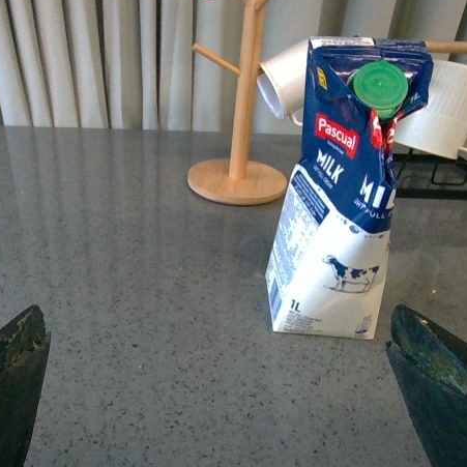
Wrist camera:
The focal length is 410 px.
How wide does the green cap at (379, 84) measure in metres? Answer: ~0.031 meters.
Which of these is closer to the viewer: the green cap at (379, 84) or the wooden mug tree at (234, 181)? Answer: The green cap.
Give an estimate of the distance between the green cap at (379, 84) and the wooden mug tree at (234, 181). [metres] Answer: ~0.295 meters.
